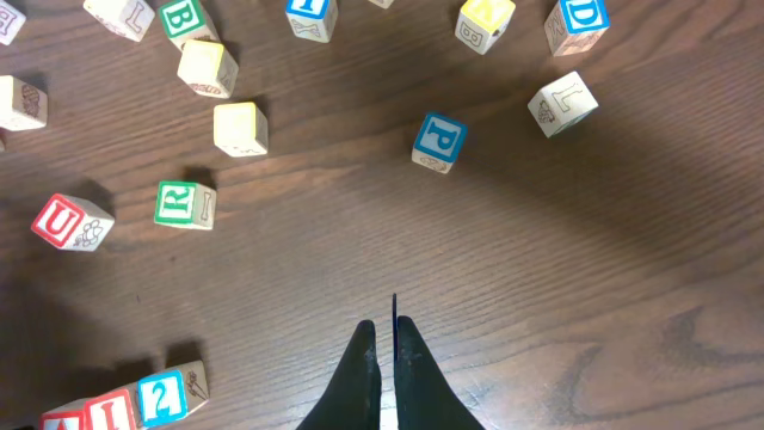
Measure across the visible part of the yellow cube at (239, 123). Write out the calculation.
True size ≈ 3.8 cm
Opposite edges: (238, 102), (242, 155)
Size in the image = √((242 − 238)² + (155 − 102)²) = 53 px
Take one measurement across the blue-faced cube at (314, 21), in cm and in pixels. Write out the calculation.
True size ≈ 3.6 cm
Opposite edges: (289, 21), (336, 21)
Size in the image = 336 − 289 = 47 px
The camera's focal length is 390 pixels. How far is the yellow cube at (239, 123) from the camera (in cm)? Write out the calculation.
Depth = focal length × true size ÷ size in the image = 390 × 3.8 ÷ 53 = 28.0 cm
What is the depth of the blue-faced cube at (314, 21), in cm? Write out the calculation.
Depth = focal length × true size ÷ size in the image = 390 × 3.6 ÷ 47 = 29.9 cm
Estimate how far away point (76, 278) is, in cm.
29.2
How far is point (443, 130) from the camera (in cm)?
26.7
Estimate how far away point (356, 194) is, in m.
0.295
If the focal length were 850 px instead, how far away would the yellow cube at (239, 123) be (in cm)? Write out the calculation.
Depth = focal length × true size ÷ size in the image = 850 × 3.8 ÷ 53 = 60.9 cm
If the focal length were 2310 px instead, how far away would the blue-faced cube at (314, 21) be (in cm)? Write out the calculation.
Depth = focal length × true size ÷ size in the image = 2310 × 3.6 ÷ 47 = 176.9 cm
